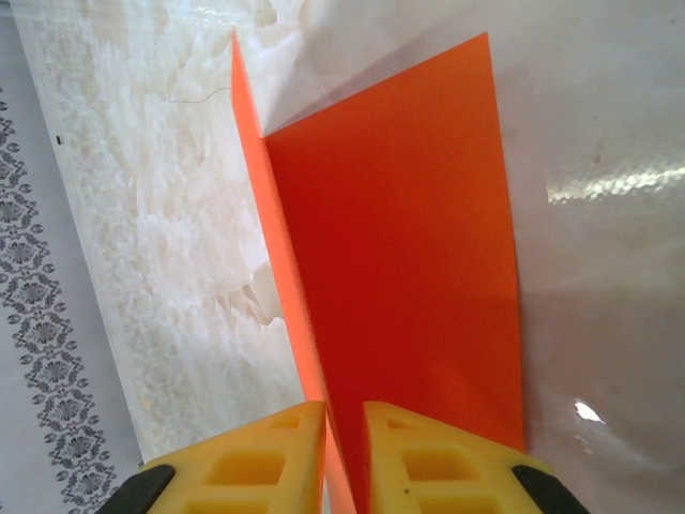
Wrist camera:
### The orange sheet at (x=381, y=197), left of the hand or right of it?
right

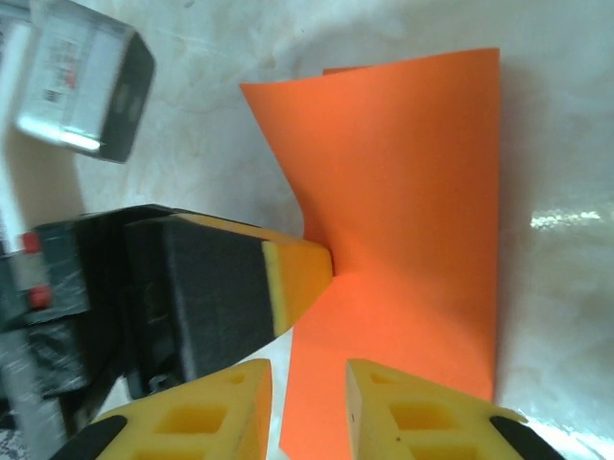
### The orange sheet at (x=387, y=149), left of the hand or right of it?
right

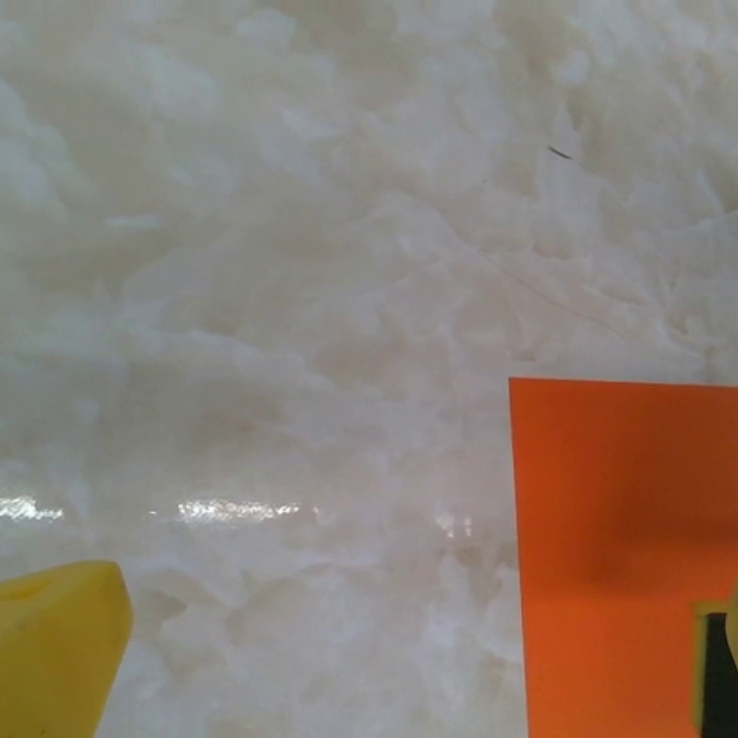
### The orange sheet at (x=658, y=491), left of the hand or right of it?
right

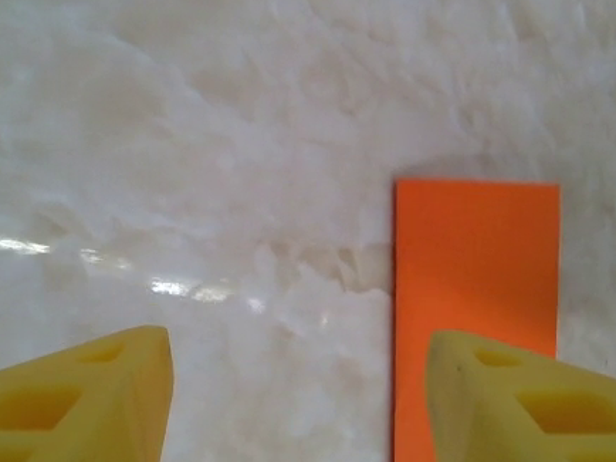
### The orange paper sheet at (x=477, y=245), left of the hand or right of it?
right

